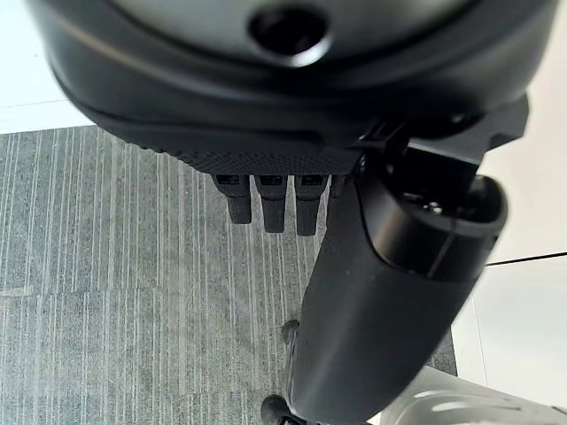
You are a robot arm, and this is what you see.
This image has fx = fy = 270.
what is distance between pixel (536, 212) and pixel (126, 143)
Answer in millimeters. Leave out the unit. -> 794
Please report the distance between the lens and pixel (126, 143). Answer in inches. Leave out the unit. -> 25.4
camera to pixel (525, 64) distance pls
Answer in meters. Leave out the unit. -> 0.047
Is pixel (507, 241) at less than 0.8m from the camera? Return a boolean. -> True
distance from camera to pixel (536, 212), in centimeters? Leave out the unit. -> 34.0
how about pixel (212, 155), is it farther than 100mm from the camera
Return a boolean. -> False
